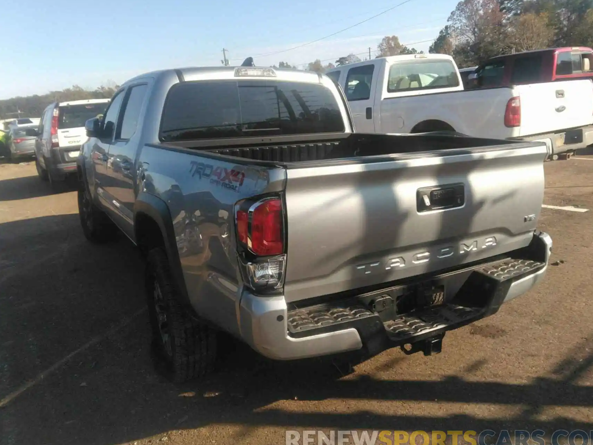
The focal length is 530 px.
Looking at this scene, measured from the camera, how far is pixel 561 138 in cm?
753

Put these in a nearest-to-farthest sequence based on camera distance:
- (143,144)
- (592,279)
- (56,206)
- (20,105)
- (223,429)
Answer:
(223,429)
(143,144)
(592,279)
(56,206)
(20,105)

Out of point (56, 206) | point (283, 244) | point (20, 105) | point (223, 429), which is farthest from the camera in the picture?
point (20, 105)

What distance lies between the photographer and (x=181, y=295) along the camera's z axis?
10.4 ft

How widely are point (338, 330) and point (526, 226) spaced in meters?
1.53

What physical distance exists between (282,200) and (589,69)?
1204 cm

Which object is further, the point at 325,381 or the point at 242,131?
the point at 242,131

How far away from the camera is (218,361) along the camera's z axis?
12.1 feet

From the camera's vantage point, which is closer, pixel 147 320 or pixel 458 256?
pixel 458 256

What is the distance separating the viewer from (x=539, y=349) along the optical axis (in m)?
3.61

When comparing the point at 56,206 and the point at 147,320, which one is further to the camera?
the point at 56,206

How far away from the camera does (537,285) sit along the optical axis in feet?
15.1

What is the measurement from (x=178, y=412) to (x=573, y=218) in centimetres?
560

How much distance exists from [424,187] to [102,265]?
4.36 m

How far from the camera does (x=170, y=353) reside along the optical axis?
3415 mm

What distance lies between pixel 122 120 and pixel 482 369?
3585mm

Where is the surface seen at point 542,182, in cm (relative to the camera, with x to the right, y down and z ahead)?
(154, -25, 329)

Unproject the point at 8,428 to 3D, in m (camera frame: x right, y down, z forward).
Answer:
(-1.67, 1.20, 3.06)

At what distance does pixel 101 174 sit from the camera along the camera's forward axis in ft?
17.7

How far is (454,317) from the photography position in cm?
298

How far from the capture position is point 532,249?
340 cm

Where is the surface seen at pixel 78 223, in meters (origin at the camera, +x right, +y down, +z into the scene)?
(-3.45, 0.01, 8.31)

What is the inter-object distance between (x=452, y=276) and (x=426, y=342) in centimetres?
42
